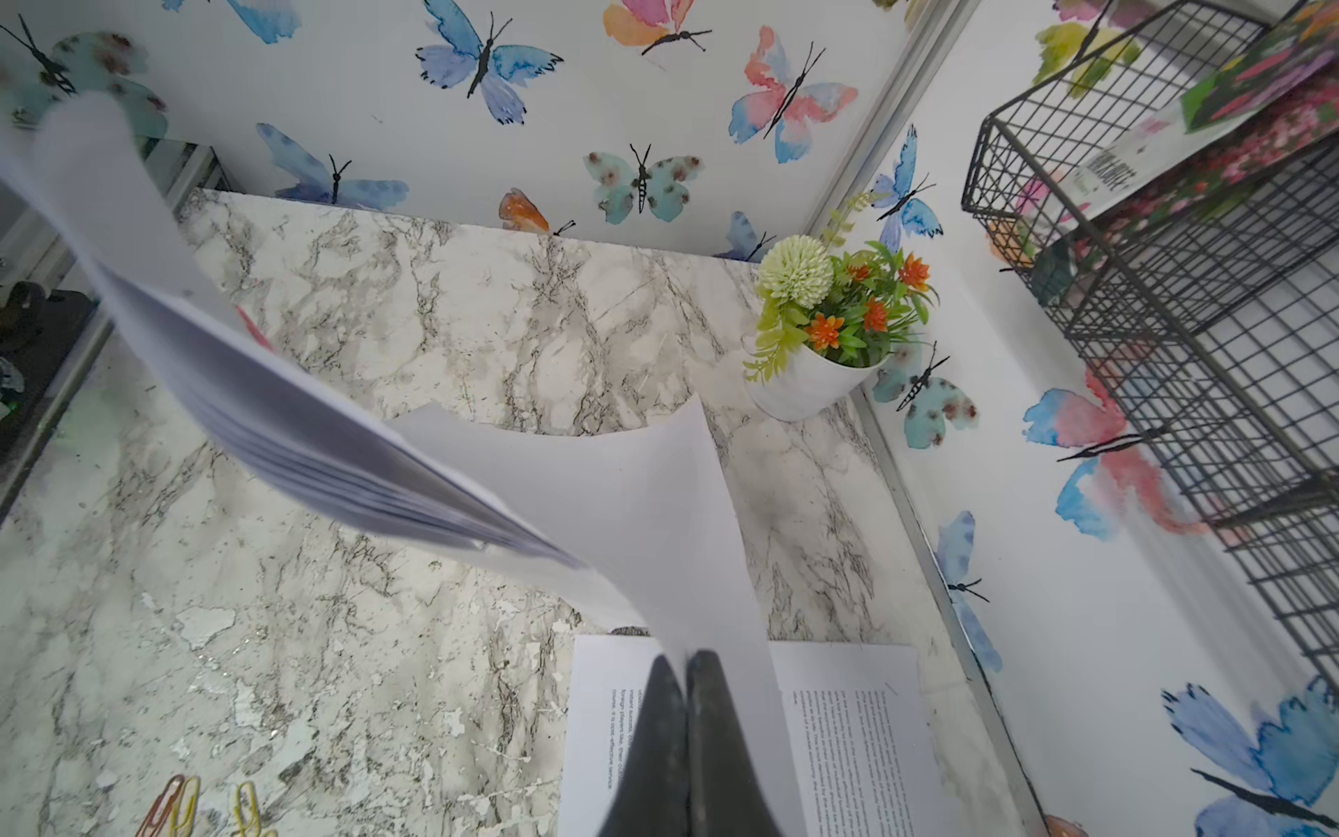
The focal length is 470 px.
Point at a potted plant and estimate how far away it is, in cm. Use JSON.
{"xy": [844, 306], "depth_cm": 42.2}
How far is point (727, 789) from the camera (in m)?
0.06
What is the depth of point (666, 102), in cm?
53.9
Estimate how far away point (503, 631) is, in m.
0.34
